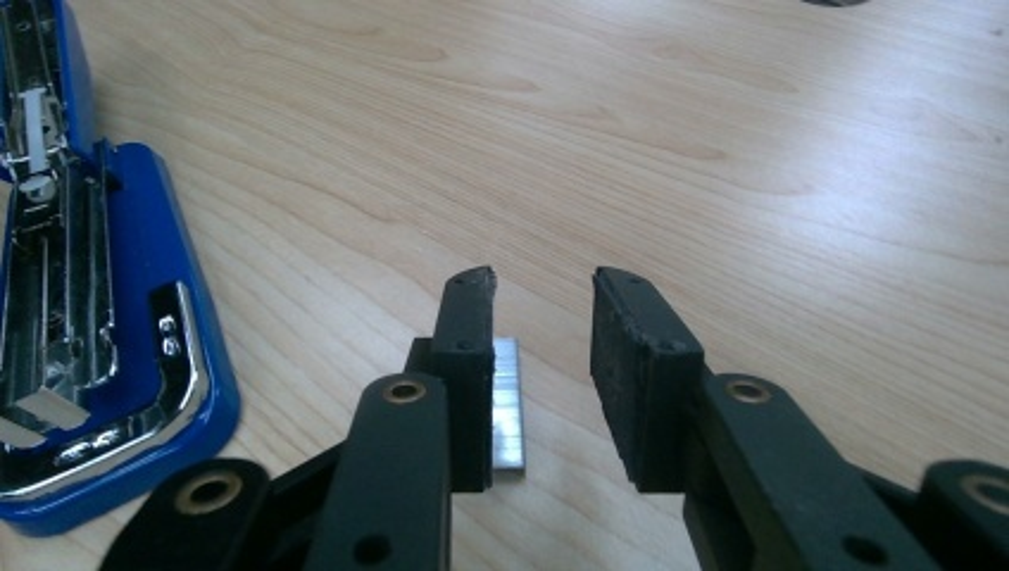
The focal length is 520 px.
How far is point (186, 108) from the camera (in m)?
0.226
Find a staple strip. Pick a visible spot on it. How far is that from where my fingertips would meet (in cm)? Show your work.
Where the fingertips would meet: at (544, 315), depth ≈ 11.2 cm
Staple strip: at (508, 403), depth ≈ 13.4 cm
Ahead = object depth − fingertip depth = 13.4 − 11.2 = 2.2 cm
Right of the fingertips ≈ -0.8 cm
Down from the fingertips ≈ 2.4 cm
Distance = √(ahead² + right² + down²) = √(2.2² + (-0.8)² + 2.4²) = 3.4 cm
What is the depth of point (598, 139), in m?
0.206
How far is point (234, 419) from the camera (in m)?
0.139
